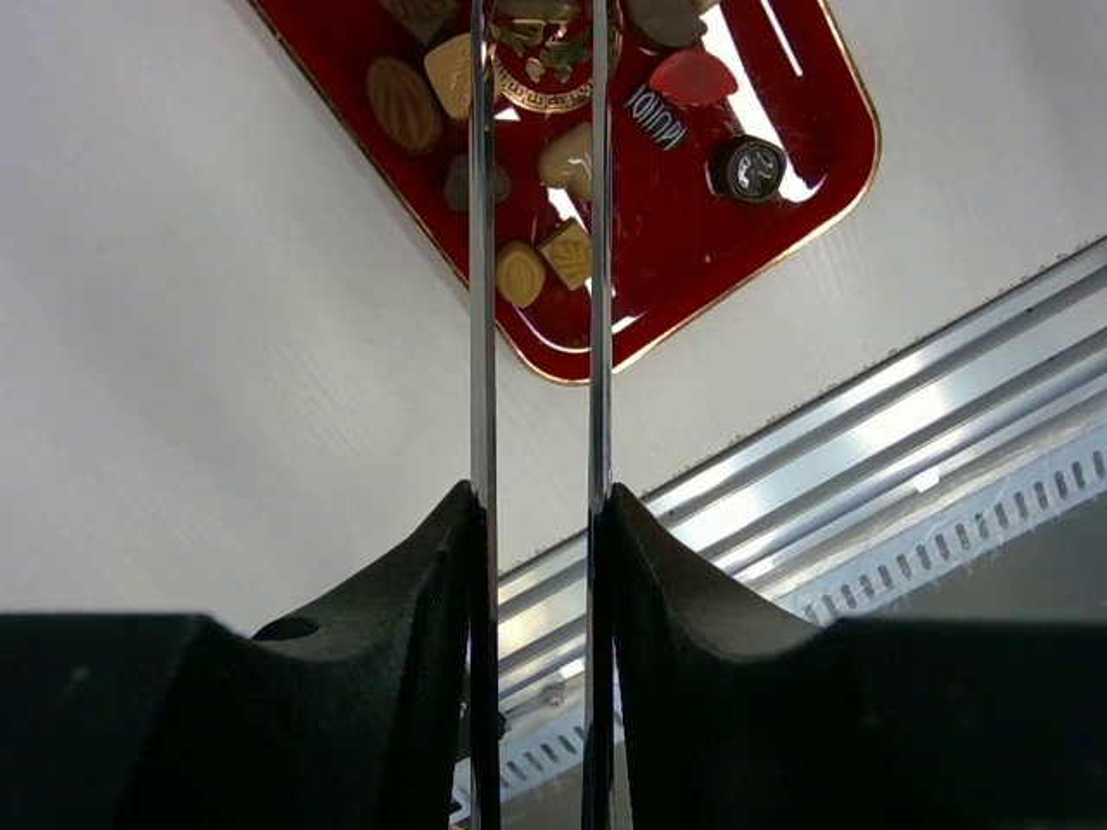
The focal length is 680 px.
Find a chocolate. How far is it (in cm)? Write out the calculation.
Location: (402, 102)
Endpoints: (377, 118), (430, 91)
Size in the image = sqrt((430 - 377)^2 + (118 - 91)^2) = 59 px
Real size ≈ 2.1 cm
Depth = focal length * real size / size in the image = 680 * 2.1 / 59 = 24.2 cm
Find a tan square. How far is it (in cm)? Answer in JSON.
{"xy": [566, 249], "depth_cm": 26.7}
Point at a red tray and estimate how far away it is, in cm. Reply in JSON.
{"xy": [689, 246], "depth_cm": 28.6}
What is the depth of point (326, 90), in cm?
23.8
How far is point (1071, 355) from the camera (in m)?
0.322
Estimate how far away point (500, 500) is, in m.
0.324
